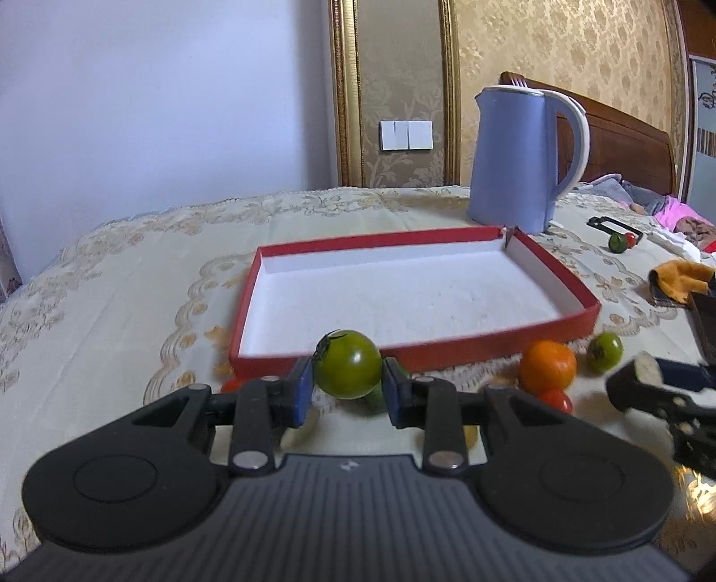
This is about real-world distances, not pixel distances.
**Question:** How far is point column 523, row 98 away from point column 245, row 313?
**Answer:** 18.4 inches.

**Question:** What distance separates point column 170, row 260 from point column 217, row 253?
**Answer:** 3.0 inches.

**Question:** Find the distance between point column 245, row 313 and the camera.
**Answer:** 10.7 inches.

